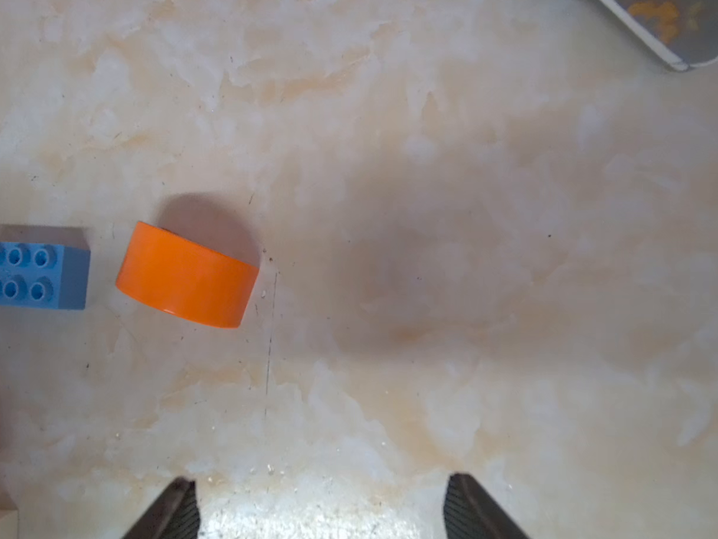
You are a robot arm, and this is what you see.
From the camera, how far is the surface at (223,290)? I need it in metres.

0.183 metres

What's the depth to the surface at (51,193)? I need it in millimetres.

218 millimetres

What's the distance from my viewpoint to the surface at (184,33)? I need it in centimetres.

22.3 centimetres

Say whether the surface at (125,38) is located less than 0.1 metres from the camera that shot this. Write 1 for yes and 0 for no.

0

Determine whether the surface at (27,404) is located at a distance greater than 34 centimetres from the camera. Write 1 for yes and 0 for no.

0

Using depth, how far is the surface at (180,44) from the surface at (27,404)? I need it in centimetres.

21.3 centimetres

